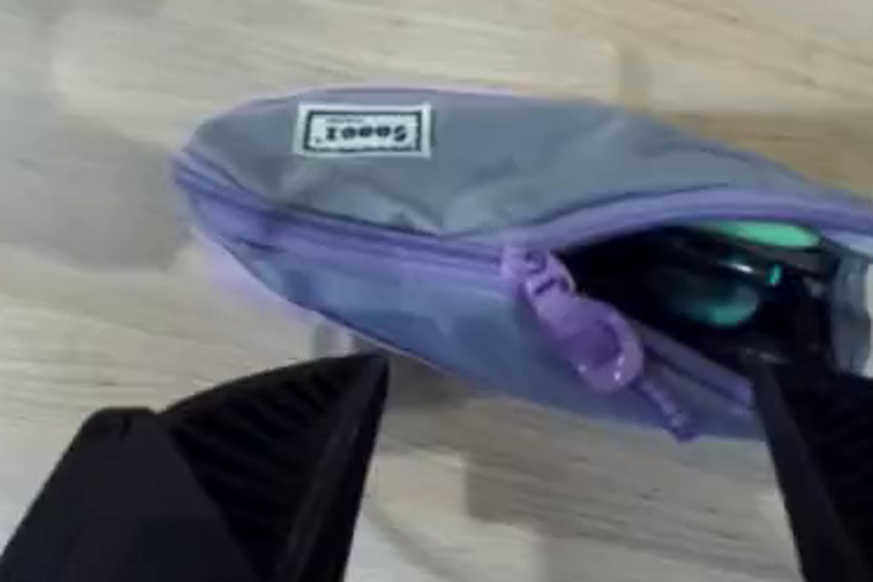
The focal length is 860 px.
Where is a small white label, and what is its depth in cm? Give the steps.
Position in the image: (340, 132)
Edge pixels: (296, 130), (429, 130)
Size in pixels = 429 − 296 = 133 px
Real size ≈ 4.0 cm
Distance from the camera = focal length × real size / size in pixels = 860 × 4.0 / 133 = 25.9 cm
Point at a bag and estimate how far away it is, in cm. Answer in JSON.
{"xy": [401, 202], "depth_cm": 22.2}
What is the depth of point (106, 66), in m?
0.300
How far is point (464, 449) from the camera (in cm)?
31.7
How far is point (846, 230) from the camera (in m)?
0.228
